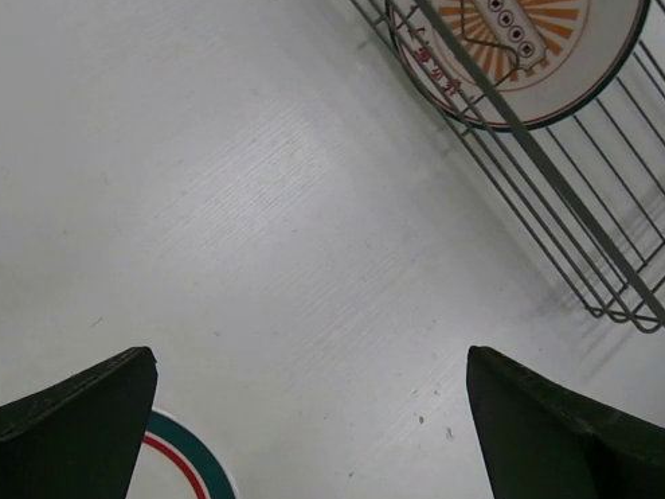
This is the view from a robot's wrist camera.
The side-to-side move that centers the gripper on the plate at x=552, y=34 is 16 cm to the right.
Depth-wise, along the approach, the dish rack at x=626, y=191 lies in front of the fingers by 29 cm.
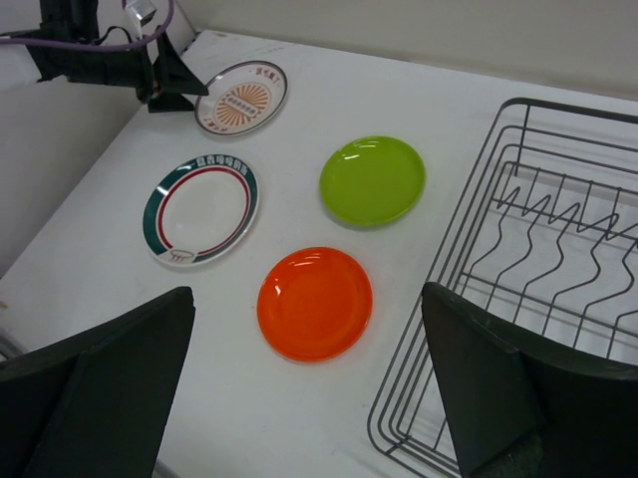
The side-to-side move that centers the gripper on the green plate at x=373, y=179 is 8 cm to the right.
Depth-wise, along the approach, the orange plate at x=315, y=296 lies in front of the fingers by 19 cm.
